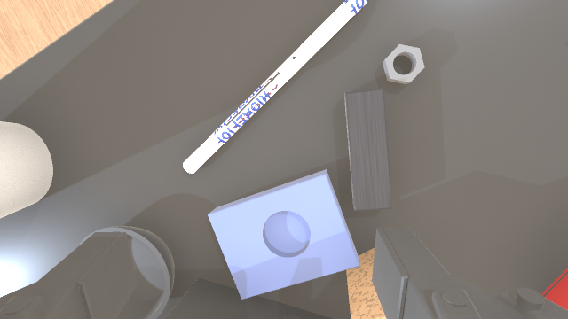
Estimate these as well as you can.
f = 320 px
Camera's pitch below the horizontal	79 deg
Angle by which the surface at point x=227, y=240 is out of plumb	90 deg
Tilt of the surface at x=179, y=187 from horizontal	0 deg
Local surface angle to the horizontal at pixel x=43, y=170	83 deg
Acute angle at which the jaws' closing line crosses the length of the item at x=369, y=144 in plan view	85 deg
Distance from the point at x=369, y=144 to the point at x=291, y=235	6 centimeters
